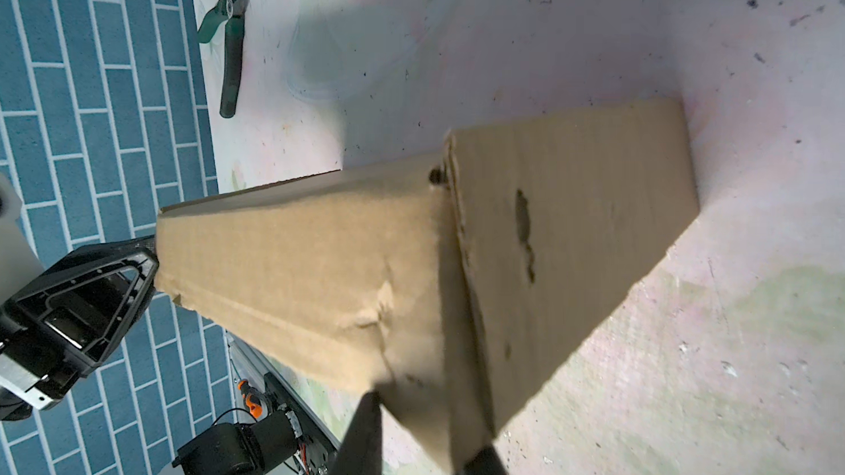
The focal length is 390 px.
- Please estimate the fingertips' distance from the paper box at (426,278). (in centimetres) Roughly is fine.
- 4 cm.
